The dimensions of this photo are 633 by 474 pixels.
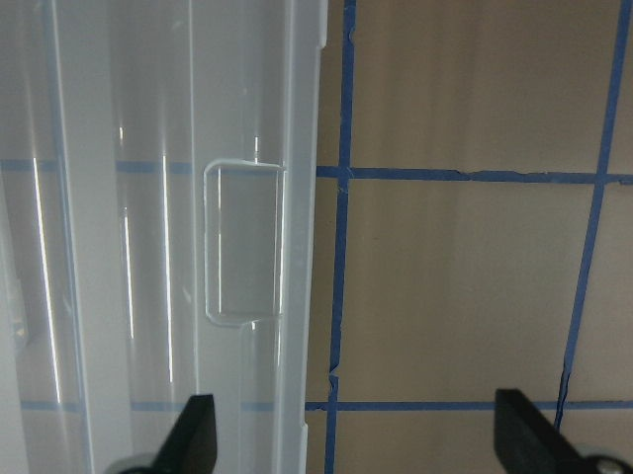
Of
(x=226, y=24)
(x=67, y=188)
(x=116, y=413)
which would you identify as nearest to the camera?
(x=226, y=24)

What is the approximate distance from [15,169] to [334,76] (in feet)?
0.95

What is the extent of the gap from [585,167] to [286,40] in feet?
0.96

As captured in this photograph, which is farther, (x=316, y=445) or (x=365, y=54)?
(x=316, y=445)

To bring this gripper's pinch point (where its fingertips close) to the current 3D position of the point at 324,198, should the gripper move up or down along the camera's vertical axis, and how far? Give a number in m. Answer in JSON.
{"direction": "up", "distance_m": 0.092}

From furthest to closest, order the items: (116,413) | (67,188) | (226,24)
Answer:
(116,413)
(67,188)
(226,24)

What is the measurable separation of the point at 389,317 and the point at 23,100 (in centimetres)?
37.9

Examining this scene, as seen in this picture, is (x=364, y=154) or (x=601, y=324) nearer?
(x=364, y=154)

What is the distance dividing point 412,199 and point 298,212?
106 millimetres

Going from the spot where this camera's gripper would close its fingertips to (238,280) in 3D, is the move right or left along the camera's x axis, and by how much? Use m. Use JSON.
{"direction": "left", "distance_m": 0.087}

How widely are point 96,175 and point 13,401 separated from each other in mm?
247

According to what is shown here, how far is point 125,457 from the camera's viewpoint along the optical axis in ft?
1.56

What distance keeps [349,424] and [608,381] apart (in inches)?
10.89

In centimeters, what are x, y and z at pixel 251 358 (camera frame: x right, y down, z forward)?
(-6.6, 12.1, 45.6)

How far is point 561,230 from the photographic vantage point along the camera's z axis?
43.8 centimetres

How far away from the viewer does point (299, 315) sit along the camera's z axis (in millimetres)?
447

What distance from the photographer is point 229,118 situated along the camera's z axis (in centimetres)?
39.9

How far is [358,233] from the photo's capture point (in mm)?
429

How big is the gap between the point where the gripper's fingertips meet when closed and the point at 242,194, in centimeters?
28.4

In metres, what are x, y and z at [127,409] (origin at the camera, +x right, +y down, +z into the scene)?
(-0.193, 0.174, 0.463)

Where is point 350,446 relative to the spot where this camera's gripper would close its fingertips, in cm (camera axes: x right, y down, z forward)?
(2.2, 16.5, 32.7)

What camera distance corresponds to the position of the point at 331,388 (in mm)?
468

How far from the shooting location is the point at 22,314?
1.412 feet

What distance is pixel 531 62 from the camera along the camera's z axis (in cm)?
39.9

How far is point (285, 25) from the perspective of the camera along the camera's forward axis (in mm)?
382

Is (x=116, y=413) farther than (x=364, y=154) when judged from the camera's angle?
Yes

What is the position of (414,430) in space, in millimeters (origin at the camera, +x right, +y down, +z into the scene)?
(102, 204, 485)
